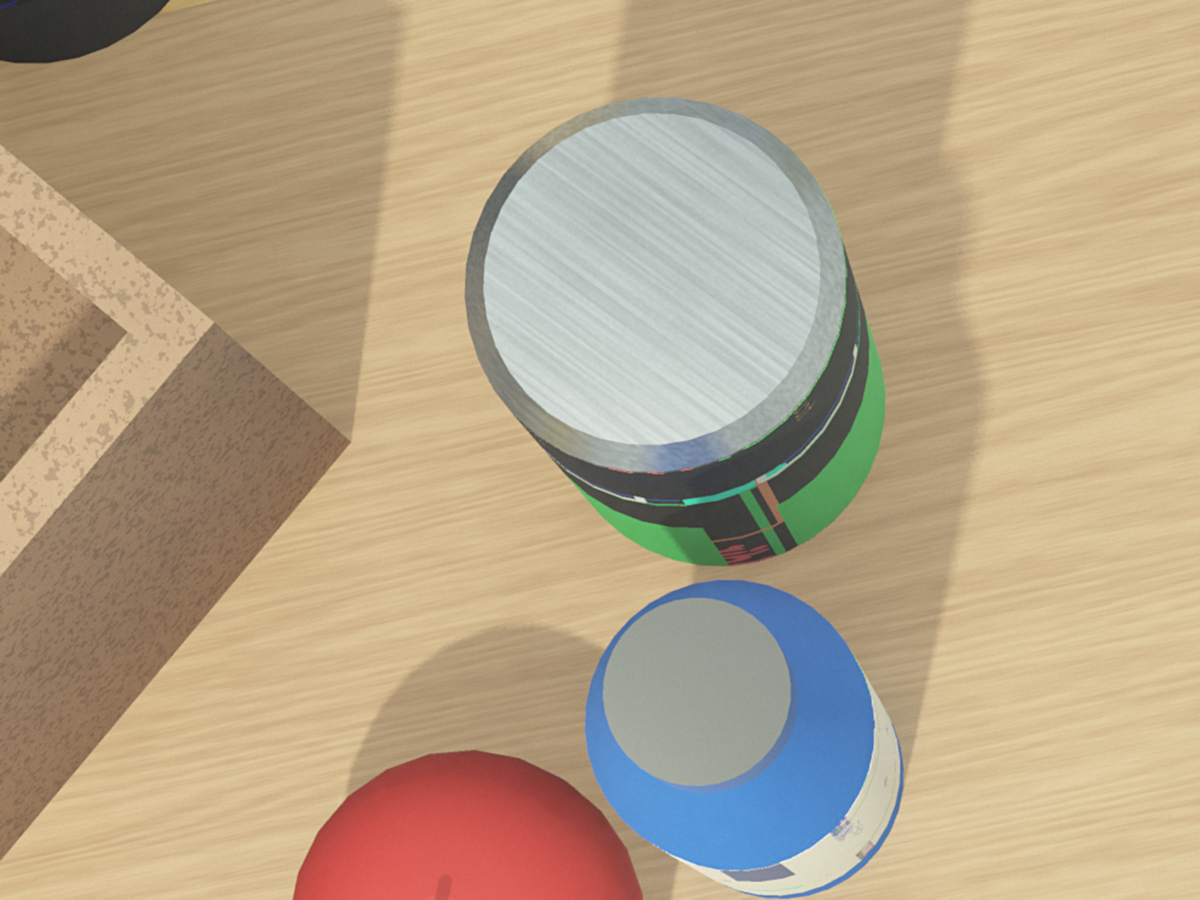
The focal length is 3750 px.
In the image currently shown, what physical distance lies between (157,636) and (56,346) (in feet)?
0.23

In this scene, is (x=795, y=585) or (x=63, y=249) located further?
(x=795, y=585)

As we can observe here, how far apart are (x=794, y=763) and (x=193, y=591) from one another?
17.5cm

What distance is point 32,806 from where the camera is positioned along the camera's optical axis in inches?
29.74

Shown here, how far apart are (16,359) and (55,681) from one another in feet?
0.30

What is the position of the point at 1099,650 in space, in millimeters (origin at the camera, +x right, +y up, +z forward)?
(99, -40, 740)

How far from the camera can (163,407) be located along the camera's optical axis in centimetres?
65.9

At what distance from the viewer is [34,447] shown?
2.136 feet

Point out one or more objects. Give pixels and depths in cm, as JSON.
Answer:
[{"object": "can", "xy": [679, 328], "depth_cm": 63.7}]

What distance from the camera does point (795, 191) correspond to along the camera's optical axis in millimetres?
639

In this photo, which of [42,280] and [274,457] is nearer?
[274,457]

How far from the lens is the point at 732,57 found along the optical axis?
771 mm

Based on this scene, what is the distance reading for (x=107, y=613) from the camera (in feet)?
2.33

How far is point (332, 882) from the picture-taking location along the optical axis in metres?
0.70

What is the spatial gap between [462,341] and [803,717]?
0.18m

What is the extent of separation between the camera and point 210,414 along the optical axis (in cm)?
68.2

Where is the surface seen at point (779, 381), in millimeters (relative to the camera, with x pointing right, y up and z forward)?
(30, 12, 633)

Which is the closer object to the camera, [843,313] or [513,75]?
[843,313]
